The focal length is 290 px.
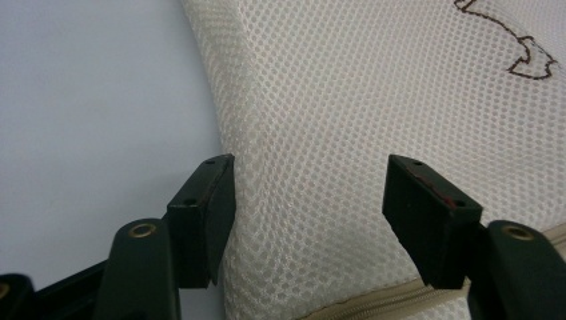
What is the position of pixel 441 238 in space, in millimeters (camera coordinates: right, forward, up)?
(39, 70, -19)

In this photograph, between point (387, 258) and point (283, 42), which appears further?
point (283, 42)

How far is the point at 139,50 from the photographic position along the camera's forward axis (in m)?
0.15

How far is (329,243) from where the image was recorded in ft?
0.34

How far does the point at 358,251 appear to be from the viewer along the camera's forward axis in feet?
0.33

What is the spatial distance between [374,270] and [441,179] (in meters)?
0.04

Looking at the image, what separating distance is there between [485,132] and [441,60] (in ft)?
0.18

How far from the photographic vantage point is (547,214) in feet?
0.42

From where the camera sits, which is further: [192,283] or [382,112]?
[382,112]

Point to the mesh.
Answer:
[321, 154]

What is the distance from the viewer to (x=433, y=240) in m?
0.07

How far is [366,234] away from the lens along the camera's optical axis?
0.11 metres

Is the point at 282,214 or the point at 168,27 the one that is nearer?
the point at 282,214

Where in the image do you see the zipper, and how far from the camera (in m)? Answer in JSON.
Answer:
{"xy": [373, 304], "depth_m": 0.092}

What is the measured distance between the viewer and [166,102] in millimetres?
143

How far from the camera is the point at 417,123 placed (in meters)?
0.16

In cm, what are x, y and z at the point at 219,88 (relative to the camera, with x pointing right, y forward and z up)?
(-2.9, 13.6, 3.3)

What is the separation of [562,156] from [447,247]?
0.472ft

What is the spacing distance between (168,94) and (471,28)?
199mm
